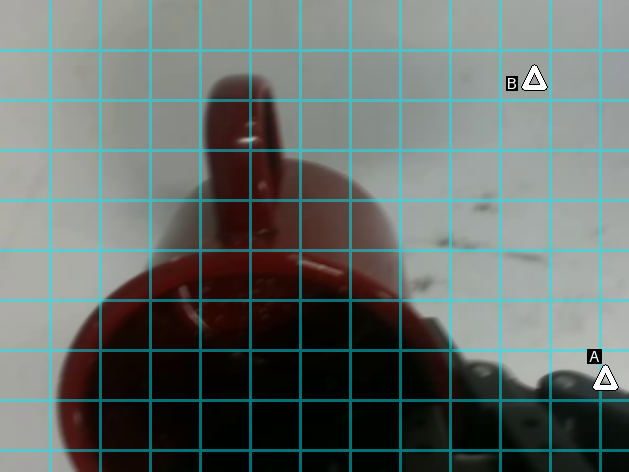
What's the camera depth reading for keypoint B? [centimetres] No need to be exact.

Keypoint B sits about 26 centimeters away.

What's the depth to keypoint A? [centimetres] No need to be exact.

That's 29 centimeters.

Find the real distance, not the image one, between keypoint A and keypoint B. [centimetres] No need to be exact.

Around 13 centimeters, point to point.

